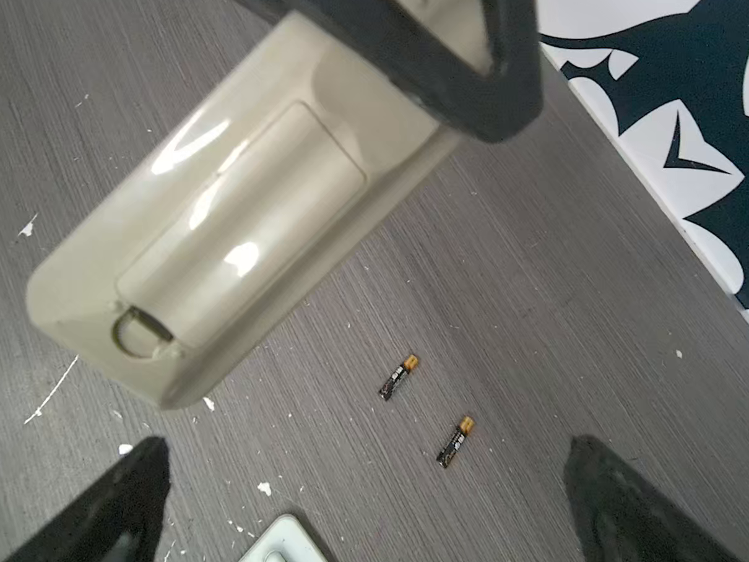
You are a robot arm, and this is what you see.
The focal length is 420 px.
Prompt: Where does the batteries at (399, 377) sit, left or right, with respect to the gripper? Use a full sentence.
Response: To reach the batteries at (399, 377), the hand has to go right.

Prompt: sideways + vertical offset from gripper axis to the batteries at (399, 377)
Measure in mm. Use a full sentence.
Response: The sideways and vertical offset from the gripper's axis to the batteries at (399, 377) is 27 mm to the right and 188 mm down.

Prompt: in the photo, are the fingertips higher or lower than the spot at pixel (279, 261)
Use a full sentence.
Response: The fingertips are lower in the photo.

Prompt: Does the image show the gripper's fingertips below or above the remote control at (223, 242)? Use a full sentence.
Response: In the image, the gripper's fingertips are below the remote control at (223, 242).

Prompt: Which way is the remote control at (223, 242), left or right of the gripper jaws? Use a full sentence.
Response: In the photo, the remote control at (223, 242) is found to the left of the gripper.

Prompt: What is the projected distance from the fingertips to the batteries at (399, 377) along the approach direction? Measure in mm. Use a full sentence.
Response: The gripper's remaining advance to be level with the batteries at (399, 377) is 201 mm.

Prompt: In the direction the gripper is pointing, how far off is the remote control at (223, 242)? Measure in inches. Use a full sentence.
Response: The fingertips would draw level with the remote control at (223, 242) after a forward move of 0.8 in.

